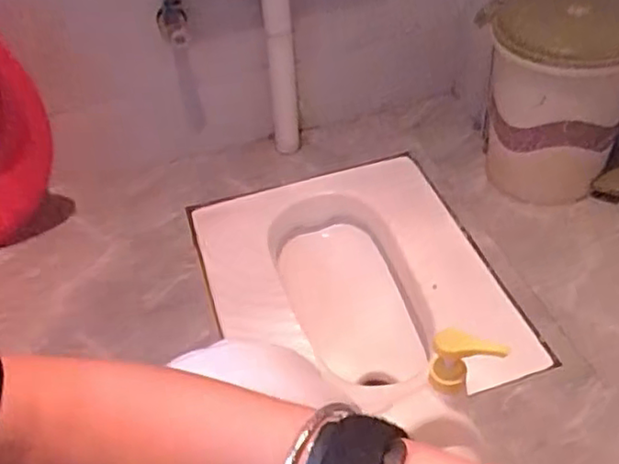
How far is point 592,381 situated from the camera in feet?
2.914

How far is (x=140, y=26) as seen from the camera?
1.092m

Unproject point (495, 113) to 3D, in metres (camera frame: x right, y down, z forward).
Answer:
(0.302, -0.193, 1.039)

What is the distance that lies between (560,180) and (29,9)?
947 millimetres

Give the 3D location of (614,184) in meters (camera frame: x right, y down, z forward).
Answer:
(0.536, -0.083, 1.115)

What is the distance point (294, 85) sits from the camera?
126.5cm

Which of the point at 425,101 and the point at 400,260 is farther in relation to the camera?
the point at 425,101

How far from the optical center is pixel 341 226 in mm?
1230

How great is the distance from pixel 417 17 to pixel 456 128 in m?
0.240

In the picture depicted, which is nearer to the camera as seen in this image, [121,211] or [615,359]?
[615,359]

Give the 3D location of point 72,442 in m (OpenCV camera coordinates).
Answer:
(-0.099, 0.088, 0.270)

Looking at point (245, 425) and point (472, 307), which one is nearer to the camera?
point (245, 425)

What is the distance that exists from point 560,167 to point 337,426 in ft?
3.147

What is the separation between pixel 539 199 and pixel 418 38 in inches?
15.50

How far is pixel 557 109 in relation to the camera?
40.50 inches

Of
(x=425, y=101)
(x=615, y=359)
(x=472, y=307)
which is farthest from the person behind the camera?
(x=425, y=101)

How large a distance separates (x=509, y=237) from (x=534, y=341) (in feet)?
0.673

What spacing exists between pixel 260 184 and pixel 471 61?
49.0cm

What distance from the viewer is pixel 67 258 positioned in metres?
1.152

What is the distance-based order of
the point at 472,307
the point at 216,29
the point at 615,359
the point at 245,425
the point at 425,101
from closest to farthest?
the point at 245,425 → the point at 615,359 → the point at 472,307 → the point at 216,29 → the point at 425,101

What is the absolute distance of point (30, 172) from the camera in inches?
45.49

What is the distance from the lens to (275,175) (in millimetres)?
1280

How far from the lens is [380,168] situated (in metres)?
1.239
